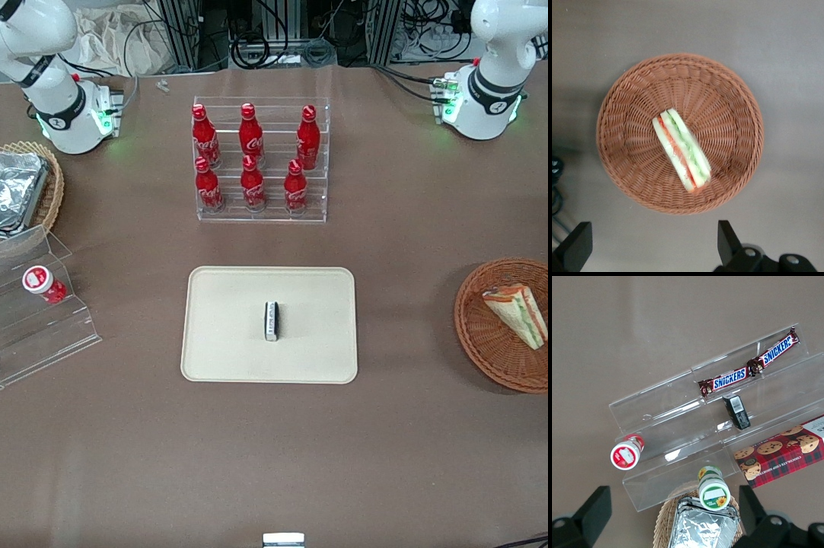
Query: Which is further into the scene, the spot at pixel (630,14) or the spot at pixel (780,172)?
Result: the spot at pixel (780,172)
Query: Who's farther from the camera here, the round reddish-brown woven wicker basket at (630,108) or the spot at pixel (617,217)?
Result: the spot at pixel (617,217)
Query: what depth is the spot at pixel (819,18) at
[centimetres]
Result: 38.4 cm
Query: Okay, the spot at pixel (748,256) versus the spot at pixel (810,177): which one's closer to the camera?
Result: the spot at pixel (748,256)
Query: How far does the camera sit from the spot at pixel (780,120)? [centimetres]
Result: 43.1 cm
